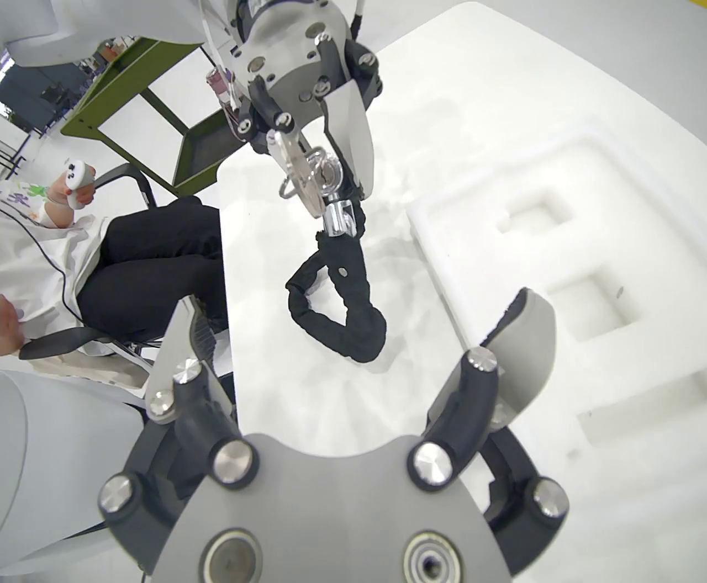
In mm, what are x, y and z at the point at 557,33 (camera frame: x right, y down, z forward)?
(977, -1136, 1036)

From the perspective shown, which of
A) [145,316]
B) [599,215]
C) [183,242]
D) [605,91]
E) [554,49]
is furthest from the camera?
[183,242]

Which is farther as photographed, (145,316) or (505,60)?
(145,316)

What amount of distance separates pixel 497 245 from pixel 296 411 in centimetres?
28.2

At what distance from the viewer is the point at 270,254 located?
413 mm

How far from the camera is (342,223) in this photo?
5.11 inches

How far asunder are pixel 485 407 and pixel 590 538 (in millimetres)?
240

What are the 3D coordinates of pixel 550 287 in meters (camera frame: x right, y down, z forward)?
(0.177, 0.004, 0.214)

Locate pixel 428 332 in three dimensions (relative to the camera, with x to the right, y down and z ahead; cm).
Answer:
(8.9, 5.2, 27.4)

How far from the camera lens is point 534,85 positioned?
311 mm

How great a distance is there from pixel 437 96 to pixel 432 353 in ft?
1.208

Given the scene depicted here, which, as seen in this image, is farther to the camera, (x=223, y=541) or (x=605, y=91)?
(x=605, y=91)

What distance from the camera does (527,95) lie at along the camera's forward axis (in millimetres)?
311

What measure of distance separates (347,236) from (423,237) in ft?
0.514

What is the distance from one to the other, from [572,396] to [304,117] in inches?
10.88

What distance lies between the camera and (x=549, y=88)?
11.87 inches

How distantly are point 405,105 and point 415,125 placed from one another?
2.02 inches

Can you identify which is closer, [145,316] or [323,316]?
[323,316]

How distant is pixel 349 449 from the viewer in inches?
10.61

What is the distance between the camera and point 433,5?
142.2 cm

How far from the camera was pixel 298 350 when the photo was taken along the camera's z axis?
335mm

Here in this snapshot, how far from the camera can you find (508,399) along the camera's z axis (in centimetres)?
7.3

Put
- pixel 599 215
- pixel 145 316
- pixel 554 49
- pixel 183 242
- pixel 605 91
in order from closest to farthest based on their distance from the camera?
pixel 599 215 < pixel 605 91 < pixel 554 49 < pixel 145 316 < pixel 183 242
